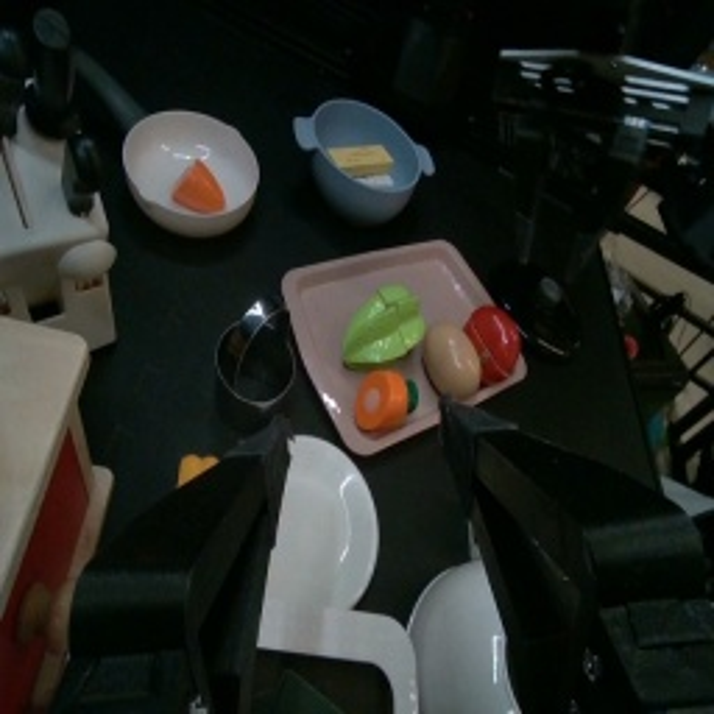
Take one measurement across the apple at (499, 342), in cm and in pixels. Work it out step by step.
Real size ≈ 4.6 cm
Edge pixels: (478, 349), (521, 336)
Apparent size = √((521 − 478)² + (349 − 336)²) = 45 px
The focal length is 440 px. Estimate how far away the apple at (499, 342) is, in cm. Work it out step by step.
Depth = focal length × real size / apparent size = 440 × 4.6 / 45 = 45.0 cm
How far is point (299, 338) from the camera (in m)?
0.394
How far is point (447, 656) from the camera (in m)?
0.259
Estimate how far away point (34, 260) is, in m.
0.264
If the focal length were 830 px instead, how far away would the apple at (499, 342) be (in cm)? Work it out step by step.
Depth = focal length × real size / apparent size = 830 × 4.6 / 45 = 84.8 cm
